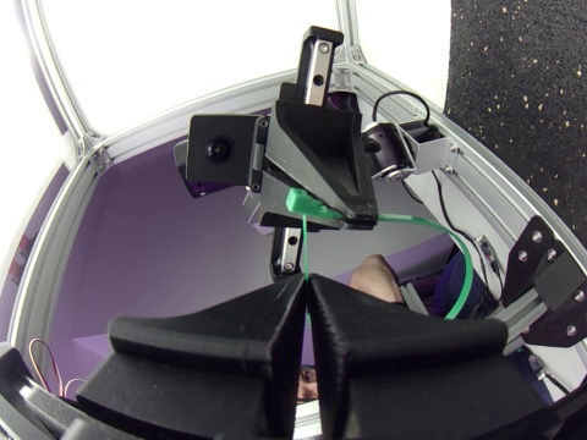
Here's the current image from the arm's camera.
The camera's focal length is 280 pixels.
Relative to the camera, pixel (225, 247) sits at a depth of one hundred seventy-five centimetres.
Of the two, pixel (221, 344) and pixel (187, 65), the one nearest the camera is pixel (221, 344).
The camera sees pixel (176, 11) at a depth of forty-six centimetres.
